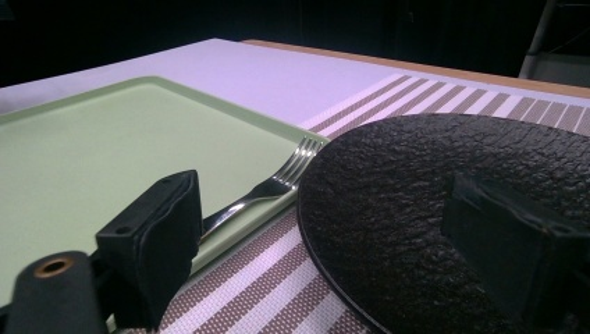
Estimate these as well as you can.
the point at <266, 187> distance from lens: 219 mm
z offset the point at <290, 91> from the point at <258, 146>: 120 mm
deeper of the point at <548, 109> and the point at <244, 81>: the point at <244, 81>
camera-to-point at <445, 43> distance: 1601 mm
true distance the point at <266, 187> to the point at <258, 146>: 63 mm
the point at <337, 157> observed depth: 212 mm
